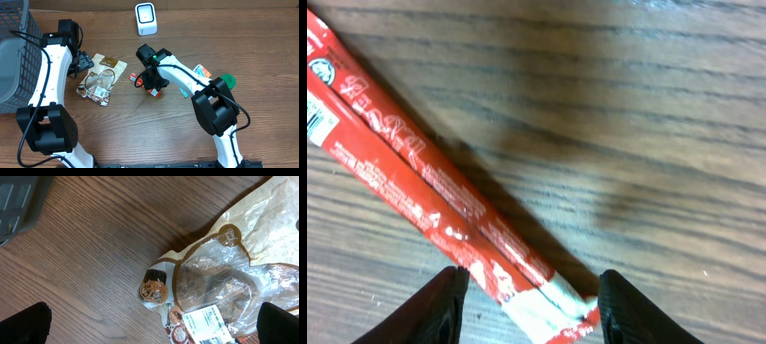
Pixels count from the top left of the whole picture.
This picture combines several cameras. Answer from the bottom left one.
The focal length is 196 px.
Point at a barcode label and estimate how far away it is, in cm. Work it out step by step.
Position in the image: (207, 328)
Edge pixels: (190, 336), (222, 320)
Size in pixels = sqrt((222 - 190)**2 + (336 - 320)**2) = 36 px
Physical size ~ 4.0 cm
Distance = focal length * physical size / size in pixels = 196 * 4.0 / 36 = 21.8 cm
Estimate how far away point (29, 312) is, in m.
0.08
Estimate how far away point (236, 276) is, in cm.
19.6
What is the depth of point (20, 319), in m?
0.07
